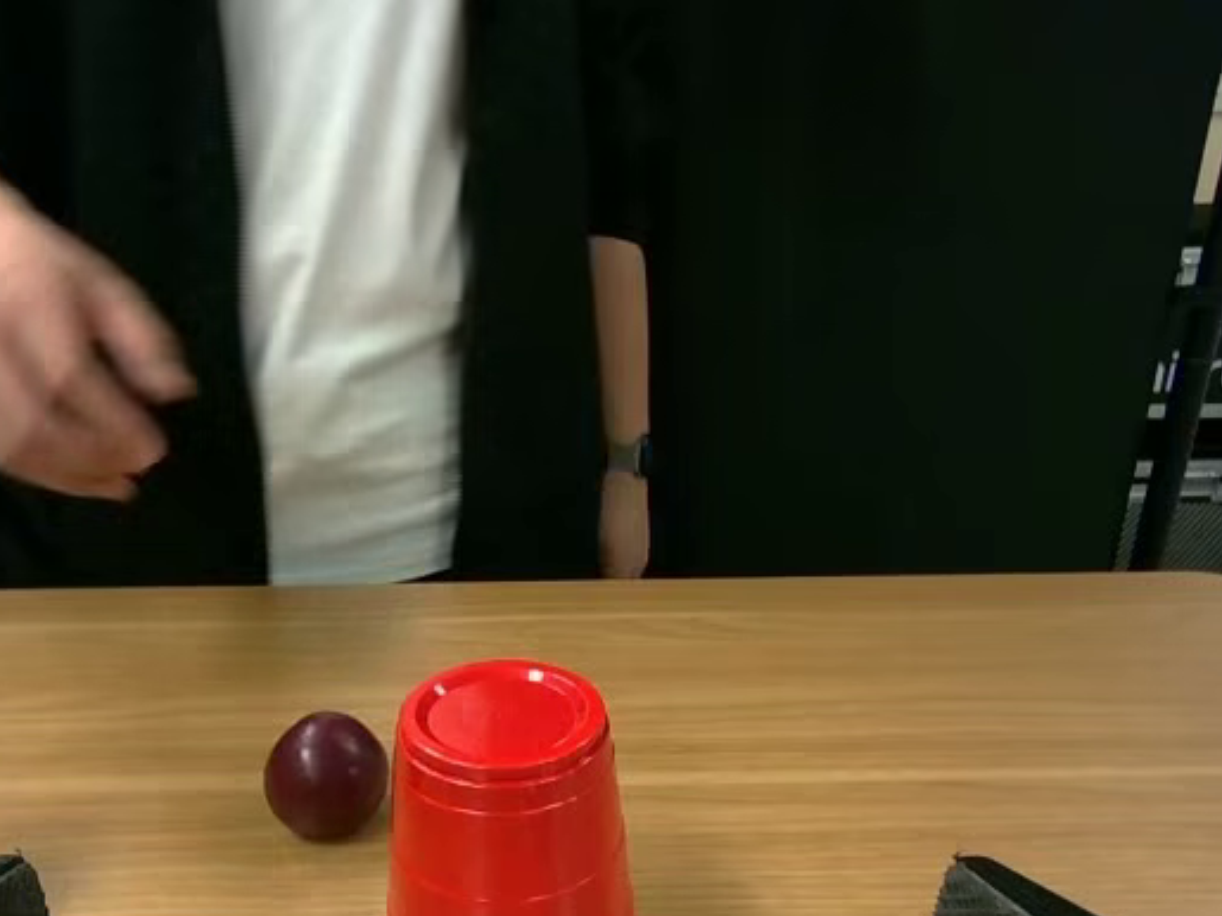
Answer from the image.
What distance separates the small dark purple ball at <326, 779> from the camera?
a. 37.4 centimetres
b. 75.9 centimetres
a
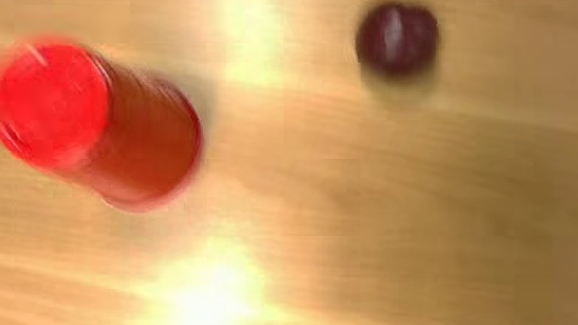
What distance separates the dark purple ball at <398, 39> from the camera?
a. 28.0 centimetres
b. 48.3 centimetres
a
